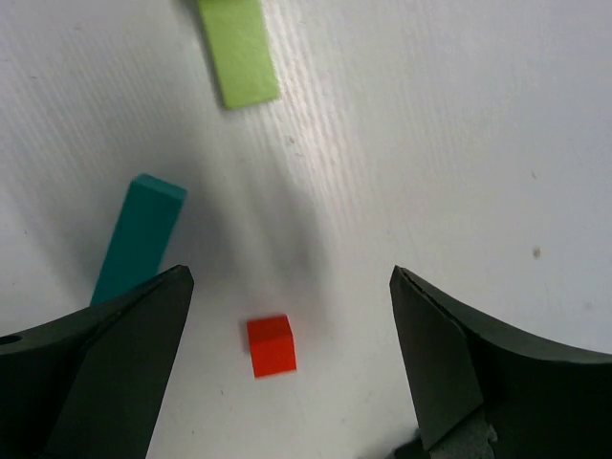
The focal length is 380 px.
How far ahead of your fingertips is the teal bar, counting only the way the gripper faces? In cm, please. Digits only.
Answer: 3.1
is it lined up with the teal bar within 3.8 cm or not
Write 1 for yes and 0 for no.
Answer: 0
To center the gripper on the red cube, go left or right?
Answer: left
